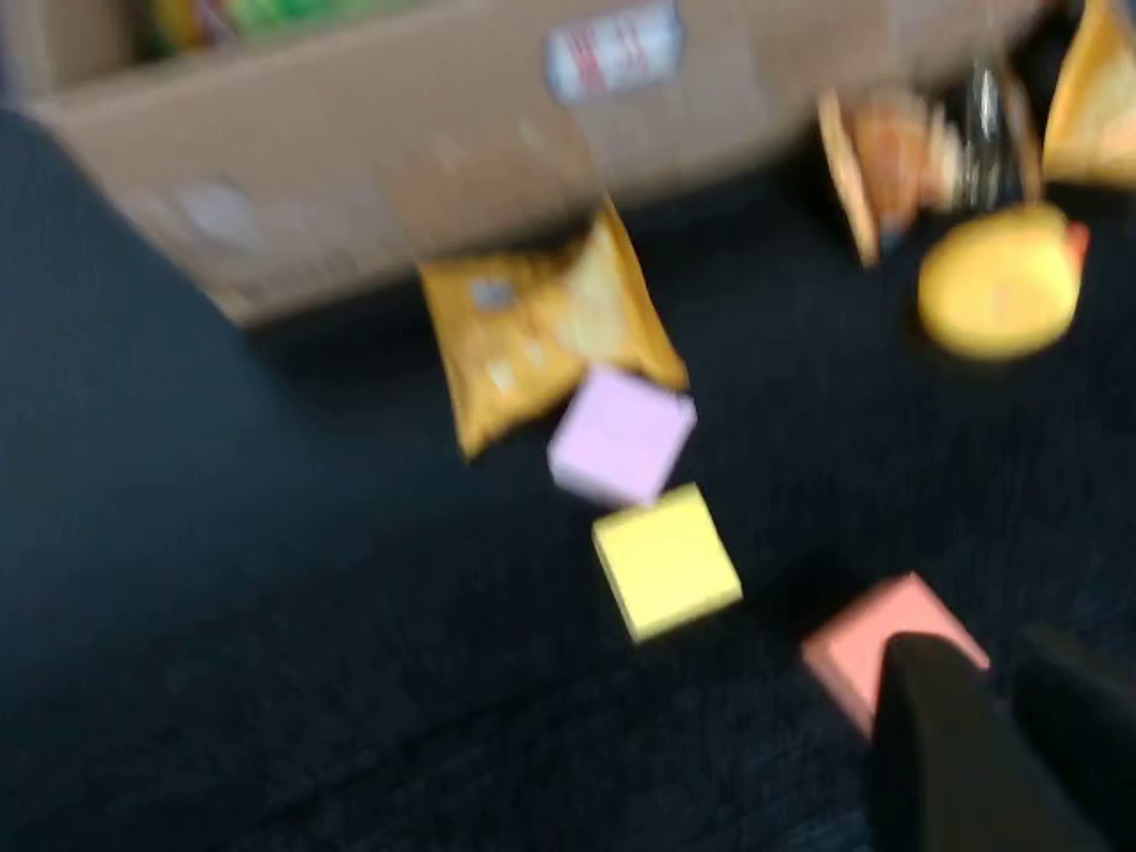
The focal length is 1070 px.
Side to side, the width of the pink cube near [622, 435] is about 3.8 cm.
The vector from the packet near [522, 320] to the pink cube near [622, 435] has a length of 5.1 cm.
